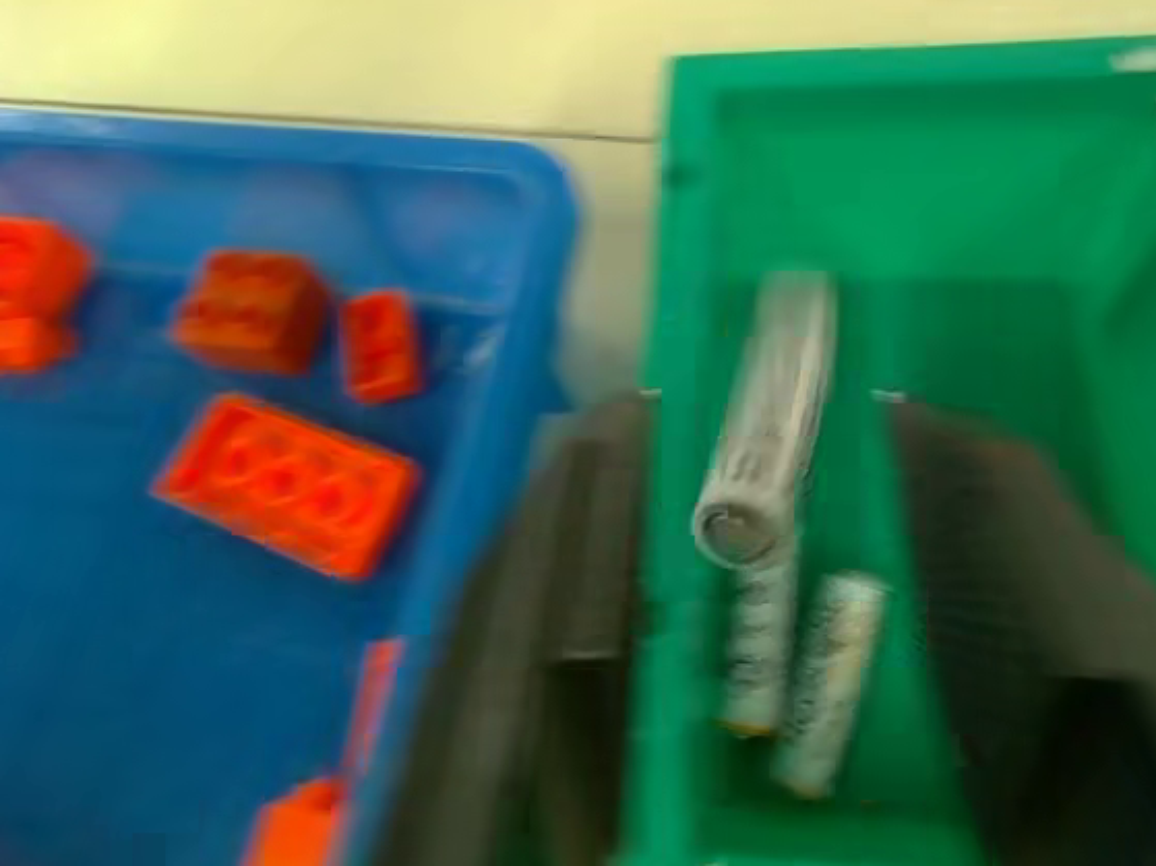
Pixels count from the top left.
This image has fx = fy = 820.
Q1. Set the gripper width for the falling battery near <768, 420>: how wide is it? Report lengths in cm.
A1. 2

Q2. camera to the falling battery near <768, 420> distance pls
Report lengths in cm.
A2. 18

